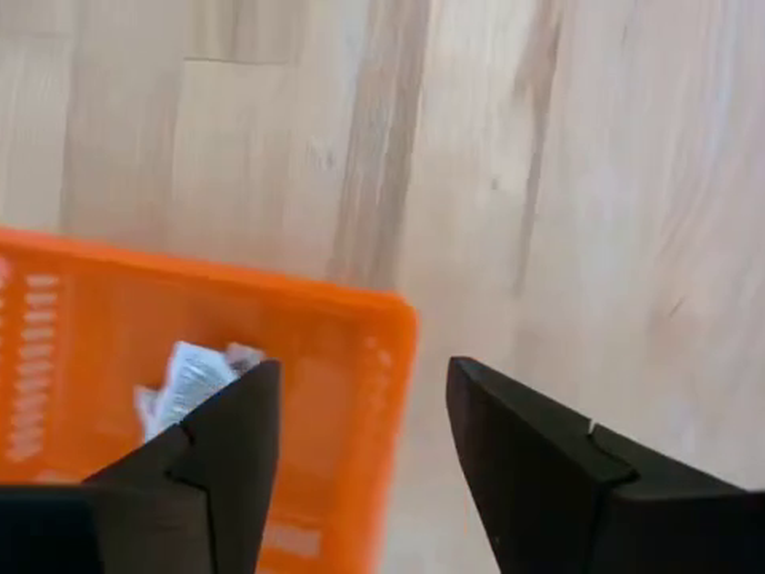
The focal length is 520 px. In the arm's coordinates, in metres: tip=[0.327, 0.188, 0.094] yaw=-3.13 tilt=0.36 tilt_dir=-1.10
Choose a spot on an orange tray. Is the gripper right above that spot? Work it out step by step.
Orange tray: pixel (40, 334)
Spot straight below the gripper: (376, 339)
Error right in the picture ~ -0.133 m
Error up in the picture ~ -0.001 m
Picture right, in the arm's axes = (cos(yaw), sin(yaw)) = (cos(-3.13), sin(-3.13)) = (-1.000, -0.012)
Picture up, in the arm's axes = (-sin(yaw), cos(yaw)) = (0.012, -1.000)
Move = error right * picture right + error up * picture up = -0.133 * (-1.000, -0.012) + (-0.001) * (0.012, -1.000) = (0.133, 0.003) m
Goal = tip + move = (0.327, 0.188) + (0.133, 0.003) = (0.460, 0.191) m
Distance to move = sqrt(0.133**2 + 0.003**2) = 0.133 m
Lined up (within 0.02 m)? 0.133 >= 0.02, so no
